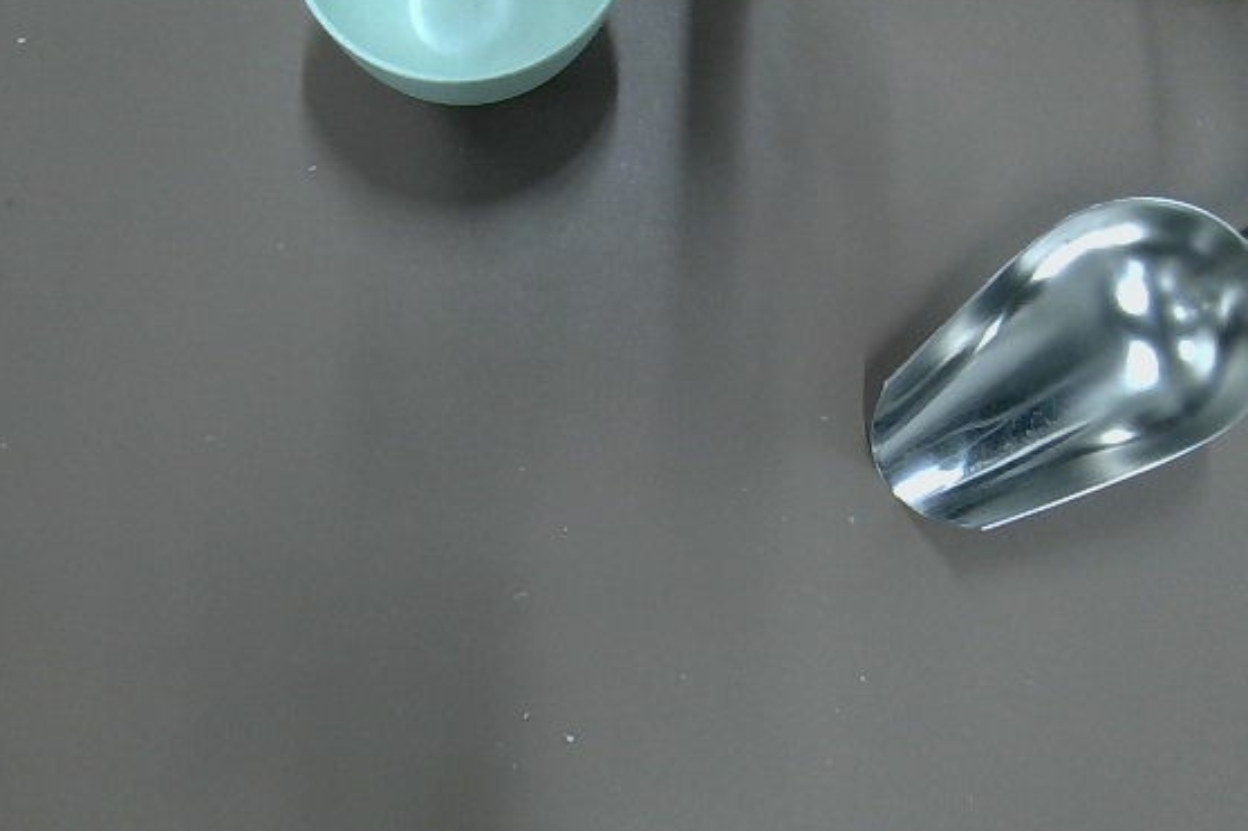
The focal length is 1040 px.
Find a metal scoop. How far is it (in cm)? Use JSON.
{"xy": [1058, 370], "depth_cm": 39.7}
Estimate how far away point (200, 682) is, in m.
0.418
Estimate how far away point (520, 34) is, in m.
0.439
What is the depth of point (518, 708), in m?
0.413
